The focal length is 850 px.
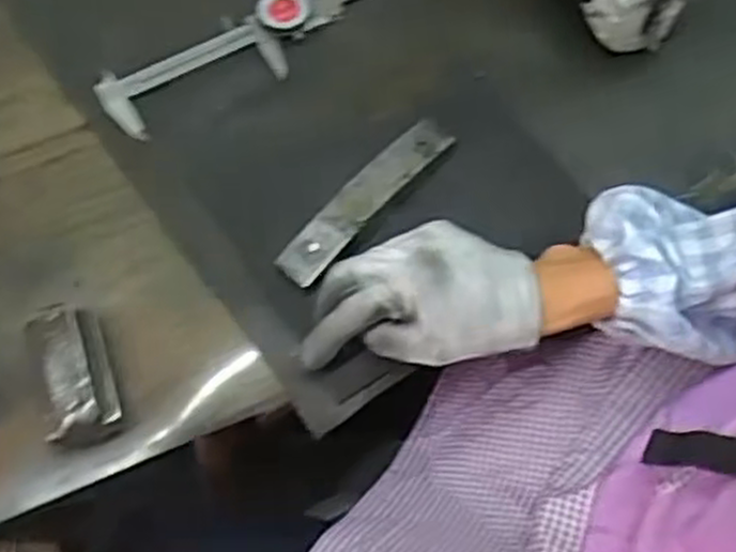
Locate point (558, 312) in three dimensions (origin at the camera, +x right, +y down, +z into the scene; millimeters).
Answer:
(107, 20, 480)

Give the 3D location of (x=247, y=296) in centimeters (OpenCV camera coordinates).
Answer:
(-7.5, 1.2, 52.1)

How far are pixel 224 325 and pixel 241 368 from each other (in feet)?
0.09

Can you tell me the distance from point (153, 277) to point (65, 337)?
0.259ft

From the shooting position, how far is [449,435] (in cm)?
68.4

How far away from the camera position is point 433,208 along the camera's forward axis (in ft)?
1.70

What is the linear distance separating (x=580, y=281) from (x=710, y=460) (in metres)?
0.11

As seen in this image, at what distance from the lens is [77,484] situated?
47.6 cm

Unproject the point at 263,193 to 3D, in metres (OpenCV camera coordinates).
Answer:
(-0.068, -0.054, 0.546)

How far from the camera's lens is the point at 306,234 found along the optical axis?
51.0cm

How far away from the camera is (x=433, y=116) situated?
557mm

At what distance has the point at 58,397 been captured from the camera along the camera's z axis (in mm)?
446

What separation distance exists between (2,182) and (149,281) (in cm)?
13.4

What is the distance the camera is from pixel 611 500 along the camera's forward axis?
20.09 inches

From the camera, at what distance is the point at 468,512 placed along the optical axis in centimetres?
63.0

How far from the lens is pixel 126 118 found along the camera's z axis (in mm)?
567

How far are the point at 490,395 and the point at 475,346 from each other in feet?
0.69
